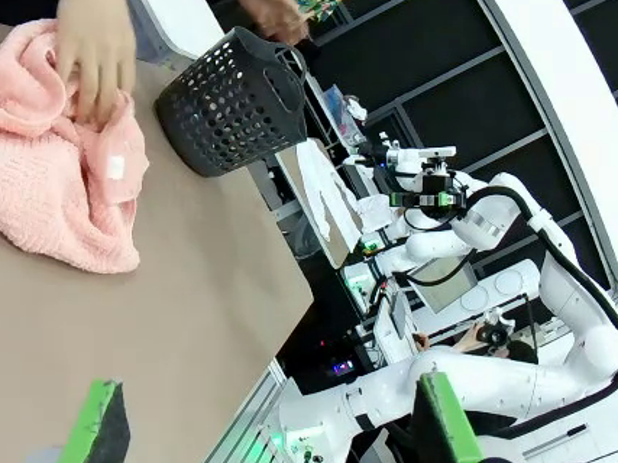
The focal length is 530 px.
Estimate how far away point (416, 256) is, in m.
2.021
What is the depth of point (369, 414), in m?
0.997
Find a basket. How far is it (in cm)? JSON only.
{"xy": [229, 103], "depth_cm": 83.2}
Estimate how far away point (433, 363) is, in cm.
91.2
